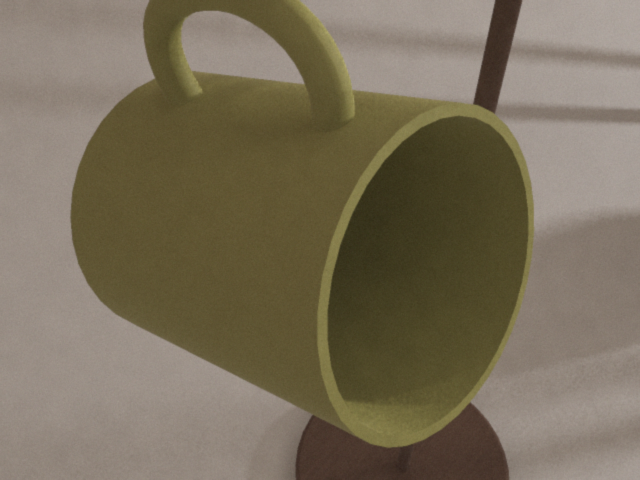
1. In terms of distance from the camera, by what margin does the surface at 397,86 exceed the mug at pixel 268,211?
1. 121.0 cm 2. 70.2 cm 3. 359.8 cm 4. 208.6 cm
2
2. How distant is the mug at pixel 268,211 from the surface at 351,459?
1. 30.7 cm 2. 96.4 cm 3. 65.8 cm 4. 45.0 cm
4
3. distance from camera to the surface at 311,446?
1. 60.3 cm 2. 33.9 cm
1
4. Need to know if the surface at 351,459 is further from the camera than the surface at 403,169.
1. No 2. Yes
2
